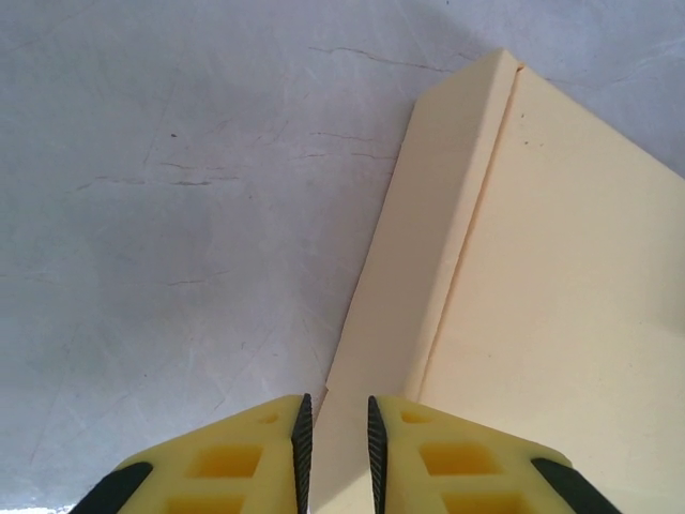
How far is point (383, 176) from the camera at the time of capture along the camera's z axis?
0.138m

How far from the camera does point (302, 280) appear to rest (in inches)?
5.09

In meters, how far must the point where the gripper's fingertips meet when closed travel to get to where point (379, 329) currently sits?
0.029

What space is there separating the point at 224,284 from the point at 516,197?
0.082 metres

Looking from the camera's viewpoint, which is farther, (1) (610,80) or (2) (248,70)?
(1) (610,80)

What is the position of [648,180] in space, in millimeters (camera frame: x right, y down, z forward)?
(94, -23, 125)

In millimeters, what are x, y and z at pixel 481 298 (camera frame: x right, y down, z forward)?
(36, 10, 104)

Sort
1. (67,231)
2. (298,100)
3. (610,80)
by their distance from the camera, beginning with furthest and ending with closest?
(610,80) → (298,100) → (67,231)

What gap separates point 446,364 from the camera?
0.101m

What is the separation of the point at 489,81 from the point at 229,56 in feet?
0.230

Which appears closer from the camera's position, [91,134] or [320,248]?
[91,134]

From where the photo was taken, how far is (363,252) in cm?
13.7

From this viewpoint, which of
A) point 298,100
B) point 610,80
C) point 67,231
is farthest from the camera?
point 610,80

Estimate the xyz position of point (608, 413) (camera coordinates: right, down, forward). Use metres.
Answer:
(0.083, 0.048, 0.127)

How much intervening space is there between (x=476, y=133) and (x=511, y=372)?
62 millimetres

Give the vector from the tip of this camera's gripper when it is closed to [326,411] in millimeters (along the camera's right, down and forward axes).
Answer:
(-4, 12, 36)

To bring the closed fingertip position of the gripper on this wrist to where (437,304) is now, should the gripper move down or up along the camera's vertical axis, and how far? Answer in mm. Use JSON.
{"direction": "up", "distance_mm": 24}

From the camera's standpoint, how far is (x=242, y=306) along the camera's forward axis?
4.83 inches

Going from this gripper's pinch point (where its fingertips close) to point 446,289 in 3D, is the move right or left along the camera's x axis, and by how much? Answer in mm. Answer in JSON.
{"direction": "right", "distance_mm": 25}

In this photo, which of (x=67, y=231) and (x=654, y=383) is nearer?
(x=67, y=231)

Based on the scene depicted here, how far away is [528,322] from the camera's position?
110 mm

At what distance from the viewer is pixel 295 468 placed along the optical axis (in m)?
0.066

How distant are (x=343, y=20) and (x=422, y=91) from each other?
34mm

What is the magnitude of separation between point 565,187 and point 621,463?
0.299 feet

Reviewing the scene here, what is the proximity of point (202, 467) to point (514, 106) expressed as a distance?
103mm

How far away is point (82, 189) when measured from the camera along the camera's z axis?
4.13 inches

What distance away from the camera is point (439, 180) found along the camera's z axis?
0.111 m
